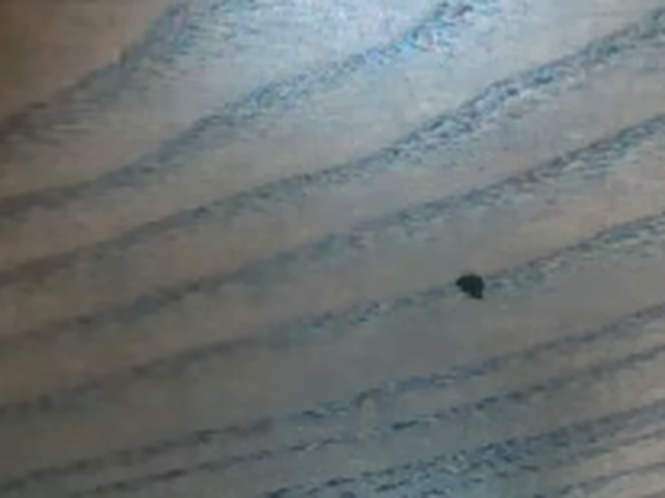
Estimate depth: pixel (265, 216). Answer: I'd estimate 5.3 inches.
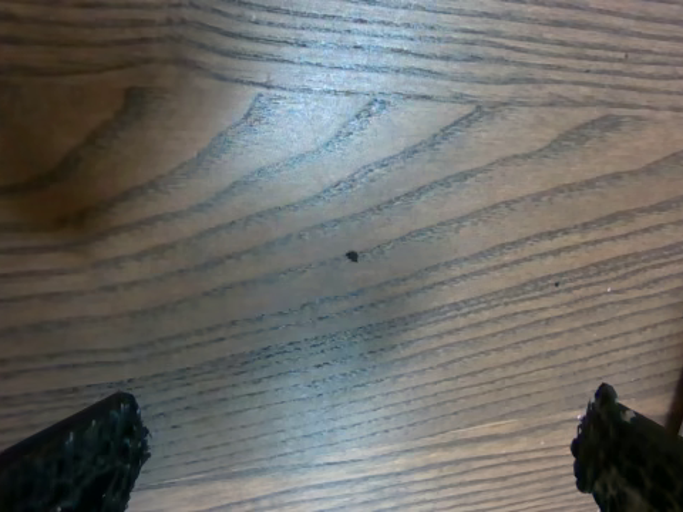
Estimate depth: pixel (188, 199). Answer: I'd estimate 5.0 inches.
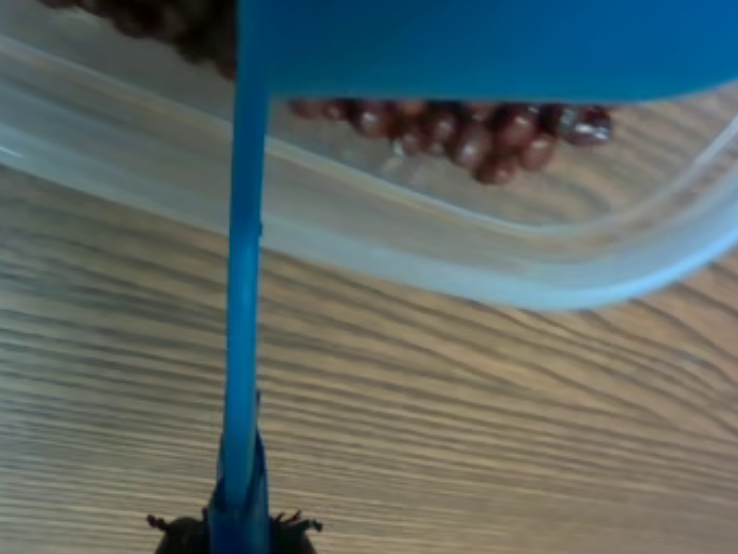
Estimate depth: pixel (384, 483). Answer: I'd estimate 9.2 inches.
